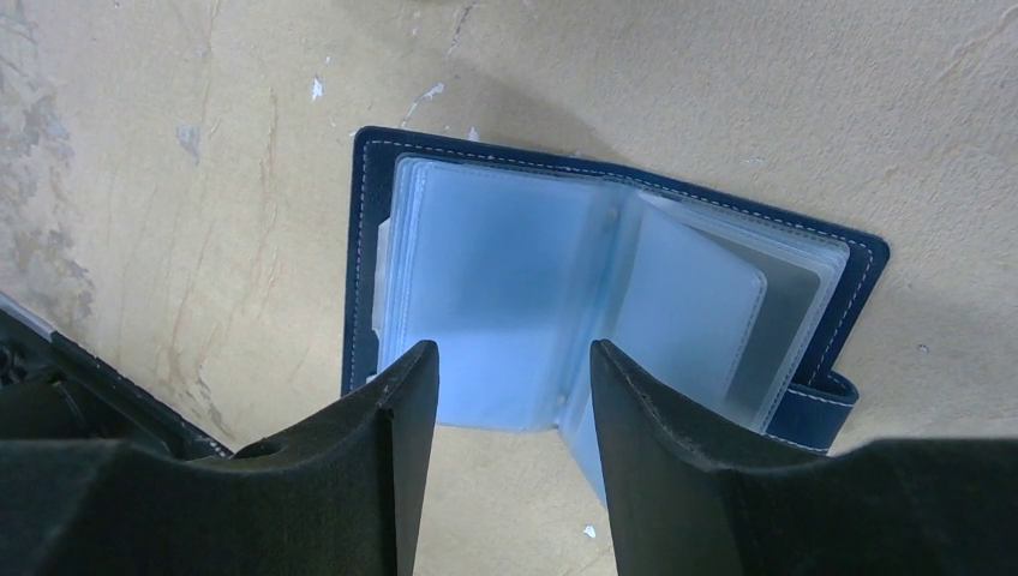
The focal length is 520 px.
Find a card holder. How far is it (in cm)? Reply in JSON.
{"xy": [528, 252], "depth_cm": 16.1}
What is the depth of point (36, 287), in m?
0.350
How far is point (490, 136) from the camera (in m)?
0.180
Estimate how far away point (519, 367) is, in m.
0.181
